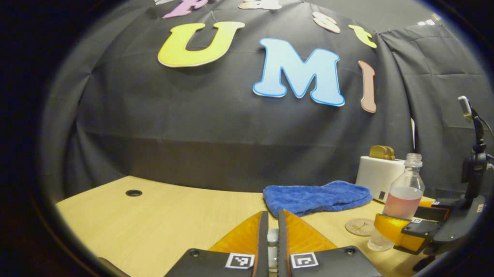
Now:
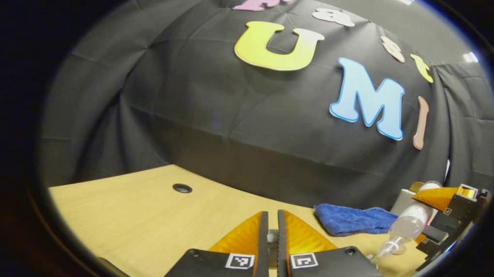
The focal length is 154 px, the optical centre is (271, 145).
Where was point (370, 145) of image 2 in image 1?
[308, 116]
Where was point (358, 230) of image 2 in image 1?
[311, 210]
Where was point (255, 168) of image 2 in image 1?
[193, 163]
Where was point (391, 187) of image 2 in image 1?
[349, 156]
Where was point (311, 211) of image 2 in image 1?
[261, 195]
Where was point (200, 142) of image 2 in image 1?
[142, 149]
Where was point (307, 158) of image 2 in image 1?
[240, 142]
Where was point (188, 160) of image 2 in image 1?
[139, 168]
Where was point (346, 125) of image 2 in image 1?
[275, 102]
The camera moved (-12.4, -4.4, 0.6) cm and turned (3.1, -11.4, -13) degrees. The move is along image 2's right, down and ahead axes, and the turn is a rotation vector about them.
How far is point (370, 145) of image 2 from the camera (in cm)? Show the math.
Match in image 1: (308, 116)
Lens distortion: too large to triangulate
Depth ≈ 51.0 cm
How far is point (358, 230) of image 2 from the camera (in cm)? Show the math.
Match in image 1: (311, 210)
Lens distortion: too large to triangulate
Depth ≈ 33.5 cm
